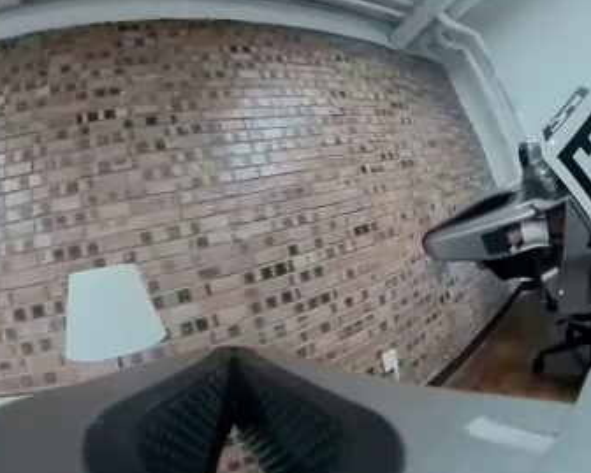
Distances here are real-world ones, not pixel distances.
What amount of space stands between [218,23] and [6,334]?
1799 millimetres

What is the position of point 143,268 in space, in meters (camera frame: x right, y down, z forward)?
(-0.532, 0.121, 0.835)

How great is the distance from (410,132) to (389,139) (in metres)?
0.28

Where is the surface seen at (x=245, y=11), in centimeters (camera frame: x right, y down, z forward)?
(-23.5, -138.3, 129.4)

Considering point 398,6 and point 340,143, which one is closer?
point 340,143

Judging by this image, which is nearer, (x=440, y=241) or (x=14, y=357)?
(x=440, y=241)

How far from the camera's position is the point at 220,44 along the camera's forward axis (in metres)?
1.16

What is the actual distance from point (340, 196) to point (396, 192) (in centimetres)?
43.5

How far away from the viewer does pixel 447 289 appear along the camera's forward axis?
5.451 feet

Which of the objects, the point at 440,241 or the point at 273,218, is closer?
the point at 440,241

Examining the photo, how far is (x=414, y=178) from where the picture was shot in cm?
167.5

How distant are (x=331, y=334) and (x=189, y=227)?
0.77 meters

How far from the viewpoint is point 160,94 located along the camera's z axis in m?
0.96

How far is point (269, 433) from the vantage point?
85mm

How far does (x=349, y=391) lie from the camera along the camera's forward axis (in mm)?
78

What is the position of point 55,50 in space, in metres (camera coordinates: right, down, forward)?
(-1.059, -0.876, 0.724)

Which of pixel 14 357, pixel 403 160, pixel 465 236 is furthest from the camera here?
pixel 403 160

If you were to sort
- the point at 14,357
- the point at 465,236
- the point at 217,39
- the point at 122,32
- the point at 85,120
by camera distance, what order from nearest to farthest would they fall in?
the point at 465,236
the point at 14,357
the point at 85,120
the point at 122,32
the point at 217,39

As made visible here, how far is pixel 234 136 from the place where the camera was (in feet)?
3.62

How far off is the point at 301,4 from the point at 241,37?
2.487ft

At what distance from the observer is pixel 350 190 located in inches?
54.14

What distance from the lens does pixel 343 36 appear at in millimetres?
1690

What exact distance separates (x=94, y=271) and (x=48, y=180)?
65.2cm
